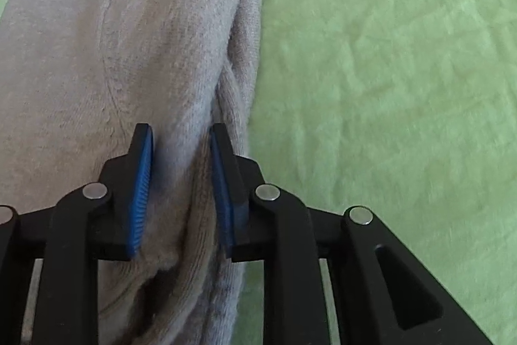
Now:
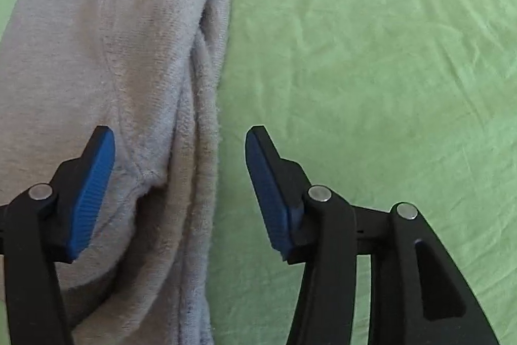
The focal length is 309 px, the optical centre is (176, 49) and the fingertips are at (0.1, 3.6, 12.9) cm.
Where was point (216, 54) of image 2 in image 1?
[246, 88]
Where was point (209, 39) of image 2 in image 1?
[238, 68]
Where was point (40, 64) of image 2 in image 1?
[31, 81]
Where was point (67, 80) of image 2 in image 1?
[62, 107]
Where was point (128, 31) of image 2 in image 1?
[137, 55]
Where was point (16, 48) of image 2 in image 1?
[4, 58]
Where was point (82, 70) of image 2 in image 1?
[80, 98]
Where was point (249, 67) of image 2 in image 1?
[286, 106]
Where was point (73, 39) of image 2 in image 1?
[69, 55]
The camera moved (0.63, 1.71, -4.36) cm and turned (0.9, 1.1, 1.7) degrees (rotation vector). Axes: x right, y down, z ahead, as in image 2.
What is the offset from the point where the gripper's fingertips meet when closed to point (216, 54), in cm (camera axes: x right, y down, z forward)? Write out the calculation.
In image 1: (246, 88)
Lens distortion: small
Without the rotation = (246, 88) rotated by (-0.9, -1.1, -1.7) degrees = (241, 91)
Shift in y = 91 - 54 = 37 px
Pixels from centre = 91 - 49 = 42 px
Depth = (focal length * move down - pixels from centre * move ahead) / shift = (309 * 1.71 - 42 * (-4.36)) / 37 = (528.39 - (-183.12)) / 37 = 711.51 / 37 = 19.2 cm
Right of the camera = (x - centre x) * depth / focal length = (216 - 176) * 19.2 / 309 = 2.5 cm
Down from the camera = (y - centre y) * depth / focal length = (54 - 49) * 19.2 / 309 = 0.3 cm
Offset = (right, down, depth) - fingertips = (2.5, 0.3, 19.2) - (0.1, 3.6, 12.9) = (2.4, -3.3, 6.3) cm
Between the fingers? no
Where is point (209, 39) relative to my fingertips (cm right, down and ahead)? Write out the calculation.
In image 1: (238, 68)
Lens distortion: small
Without the rotation = (238, 68) rotated by (-0.9, -1.1, -1.7) degrees = (233, 71)
Shift in y = 71 - 39 = 32 px
Pixels from centre = 71 - 49 = 22 px
Depth = (focal length * move down - pixels from centre * move ahead) / shift = (309 * 1.71 - 22 * (-4.36)) / 32 = (528.39 - (-95.92)) / 32 = 624.31 / 32 = 19.5 cm
Right of the camera = (x - centre x) * depth / focal length = (209 - 176) * 19.5 / 309 = 2.1 cm
Down from the camera = (y - centre y) * depth / focal length = (39 - 49) * 19.5 / 309 = -0.6 cm
Offset = (right, down, depth) - fingertips = (2.1, -0.6, 19.5) - (0.1, 3.6, 12.9) = (2.0, -4.2, 6.6) cm
Between the fingers? no
